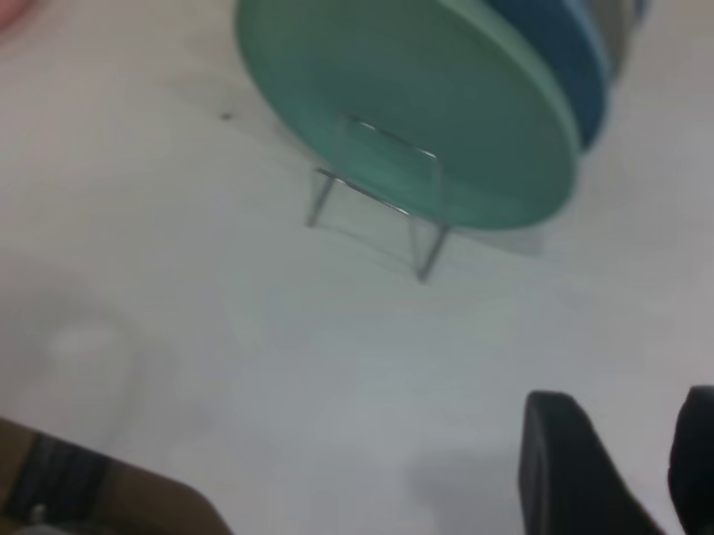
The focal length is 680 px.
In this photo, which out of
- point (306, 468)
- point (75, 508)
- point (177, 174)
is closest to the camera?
point (306, 468)

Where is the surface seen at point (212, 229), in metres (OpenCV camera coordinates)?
(-0.095, -0.031, 0.467)

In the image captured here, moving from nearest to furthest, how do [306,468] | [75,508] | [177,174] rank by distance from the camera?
[306,468] → [177,174] → [75,508]

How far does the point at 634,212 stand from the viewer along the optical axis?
1.490 ft

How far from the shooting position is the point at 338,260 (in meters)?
0.456

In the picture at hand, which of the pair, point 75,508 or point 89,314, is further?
point 75,508

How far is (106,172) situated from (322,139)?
160 mm

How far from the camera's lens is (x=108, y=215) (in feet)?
1.553

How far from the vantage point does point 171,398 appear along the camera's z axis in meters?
0.436

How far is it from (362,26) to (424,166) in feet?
0.374

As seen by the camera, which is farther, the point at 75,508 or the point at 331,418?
the point at 75,508

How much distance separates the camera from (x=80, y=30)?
516 millimetres

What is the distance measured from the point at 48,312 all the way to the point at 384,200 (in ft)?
0.778

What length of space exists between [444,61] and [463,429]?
8.72 inches

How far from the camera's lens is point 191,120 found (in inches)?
19.33

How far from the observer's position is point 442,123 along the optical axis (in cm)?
37.0

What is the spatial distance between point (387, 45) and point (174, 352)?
23.8 cm

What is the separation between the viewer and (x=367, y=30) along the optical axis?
0.332m

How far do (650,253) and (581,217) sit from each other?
0.160 ft

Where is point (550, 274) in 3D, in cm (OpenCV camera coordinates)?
(13.0, 0.1, 44.5)

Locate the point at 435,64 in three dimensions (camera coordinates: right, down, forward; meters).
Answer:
(0.041, -0.101, 0.328)

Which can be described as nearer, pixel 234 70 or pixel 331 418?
pixel 331 418

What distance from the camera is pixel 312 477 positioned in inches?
16.45
